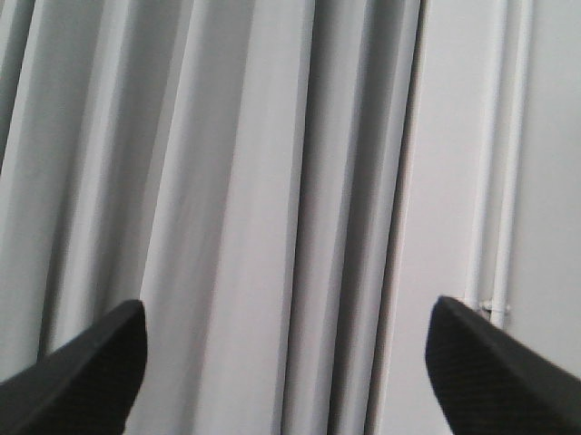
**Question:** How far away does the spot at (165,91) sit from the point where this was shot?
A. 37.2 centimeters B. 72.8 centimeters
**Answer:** B

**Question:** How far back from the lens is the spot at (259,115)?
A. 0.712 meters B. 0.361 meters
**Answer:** A

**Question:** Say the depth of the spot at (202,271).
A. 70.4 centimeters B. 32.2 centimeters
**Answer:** A

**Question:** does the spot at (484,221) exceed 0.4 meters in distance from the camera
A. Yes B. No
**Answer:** A

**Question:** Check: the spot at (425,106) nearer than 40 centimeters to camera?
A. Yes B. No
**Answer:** B

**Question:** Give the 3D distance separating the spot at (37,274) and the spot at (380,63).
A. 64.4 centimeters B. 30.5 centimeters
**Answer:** A

